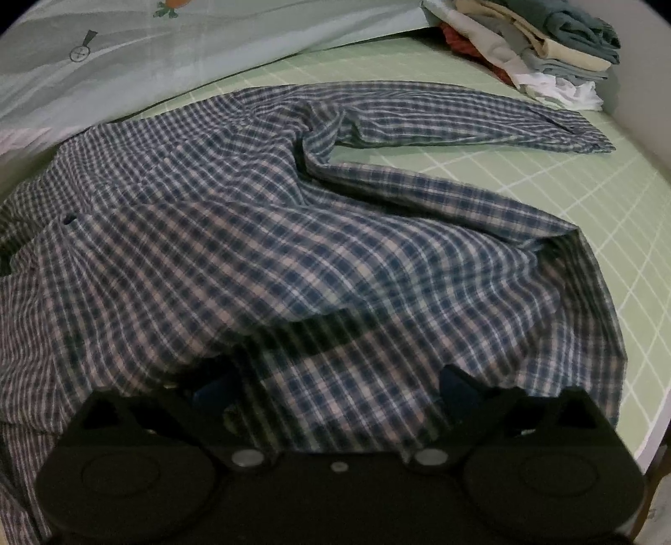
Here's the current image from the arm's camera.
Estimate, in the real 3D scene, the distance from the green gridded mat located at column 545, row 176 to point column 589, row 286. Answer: 16.1cm
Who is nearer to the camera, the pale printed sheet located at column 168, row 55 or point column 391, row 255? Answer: point column 391, row 255
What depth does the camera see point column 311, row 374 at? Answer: 14.7cm
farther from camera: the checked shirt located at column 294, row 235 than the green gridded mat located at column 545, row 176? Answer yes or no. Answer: no
